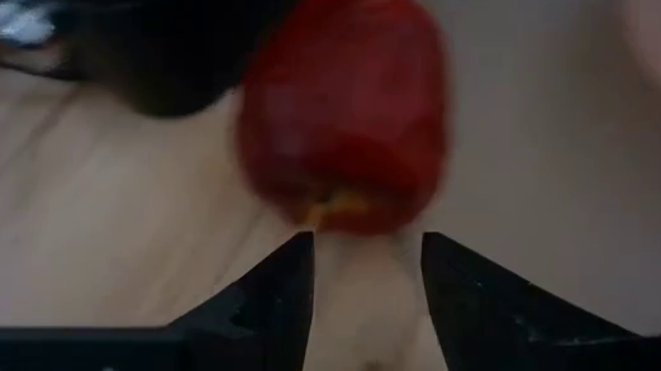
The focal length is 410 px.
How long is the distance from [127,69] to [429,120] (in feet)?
0.407

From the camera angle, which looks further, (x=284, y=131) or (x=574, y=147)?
(x=574, y=147)

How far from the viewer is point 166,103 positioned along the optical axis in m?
0.180

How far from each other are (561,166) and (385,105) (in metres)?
0.101

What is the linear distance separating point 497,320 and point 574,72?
0.169m

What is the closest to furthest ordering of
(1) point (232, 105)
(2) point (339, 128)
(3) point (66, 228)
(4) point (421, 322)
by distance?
(2) point (339, 128) → (4) point (421, 322) → (3) point (66, 228) → (1) point (232, 105)

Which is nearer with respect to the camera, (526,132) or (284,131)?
(284,131)

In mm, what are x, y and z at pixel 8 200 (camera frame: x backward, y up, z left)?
(-175, -6, 137)

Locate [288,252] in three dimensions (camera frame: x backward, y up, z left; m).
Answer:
(-0.091, -0.015, 0.009)

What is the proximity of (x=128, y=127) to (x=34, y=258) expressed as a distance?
66mm

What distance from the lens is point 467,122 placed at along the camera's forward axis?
0.590 ft

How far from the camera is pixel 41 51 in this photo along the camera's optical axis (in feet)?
0.557

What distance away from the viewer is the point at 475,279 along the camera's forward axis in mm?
76

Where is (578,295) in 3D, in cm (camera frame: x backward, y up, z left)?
(-14.3, -3.9, -8.8)

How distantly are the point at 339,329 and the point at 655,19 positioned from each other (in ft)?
0.693

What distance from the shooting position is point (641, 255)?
0.485ft

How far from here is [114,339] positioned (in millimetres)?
34

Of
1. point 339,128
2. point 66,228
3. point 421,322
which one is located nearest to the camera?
point 339,128

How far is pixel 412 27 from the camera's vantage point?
0.120 meters

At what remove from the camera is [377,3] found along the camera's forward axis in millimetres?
123

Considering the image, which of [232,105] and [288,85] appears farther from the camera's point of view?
[232,105]

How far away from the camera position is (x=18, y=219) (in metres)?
0.171
